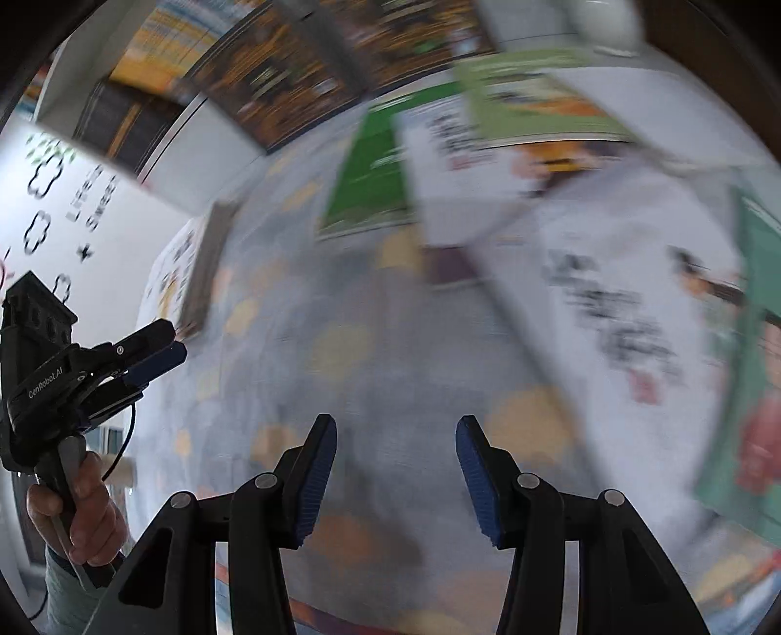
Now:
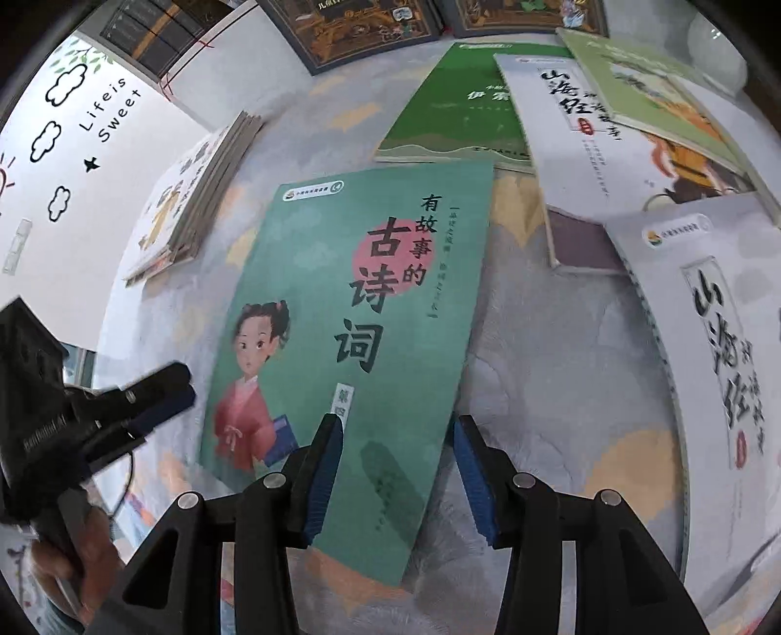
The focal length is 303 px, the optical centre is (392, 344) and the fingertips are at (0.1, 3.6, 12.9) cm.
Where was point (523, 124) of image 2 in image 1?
[417, 178]
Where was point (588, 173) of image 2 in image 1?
[458, 205]
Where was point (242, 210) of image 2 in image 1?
[232, 288]
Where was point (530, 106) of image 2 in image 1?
[422, 158]
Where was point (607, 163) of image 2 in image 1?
[476, 190]
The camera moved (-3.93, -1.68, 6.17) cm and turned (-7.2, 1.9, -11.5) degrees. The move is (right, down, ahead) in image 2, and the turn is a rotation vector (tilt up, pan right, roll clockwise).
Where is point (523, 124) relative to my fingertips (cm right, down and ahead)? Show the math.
Match in image 1: (417, 178)
Lens distortion: too large to triangulate
Depth ≈ 13.4 cm
Right of the camera ≈ 7.9 cm
Down from the camera ≈ -13.3 cm
Offset = (right, down, depth) − fingertips = (7.9, -13.3, 13.4) − (0.1, 3.6, 12.9) = (7.8, -16.9, 0.5) cm
Would closing now pinch that exact spot? no
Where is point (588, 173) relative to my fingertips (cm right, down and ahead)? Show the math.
Match in image 1: (458, 205)
Lens distortion: too large to triangulate
Depth ≈ 11.4 cm
Right of the camera ≈ 10.2 cm
Down from the camera ≈ -8.9 cm
Offset = (right, down, depth) − fingertips = (10.2, -8.9, 11.4) − (0.1, 3.6, 12.9) = (10.1, -12.5, -1.5) cm
Would closing now pinch that exact spot? no
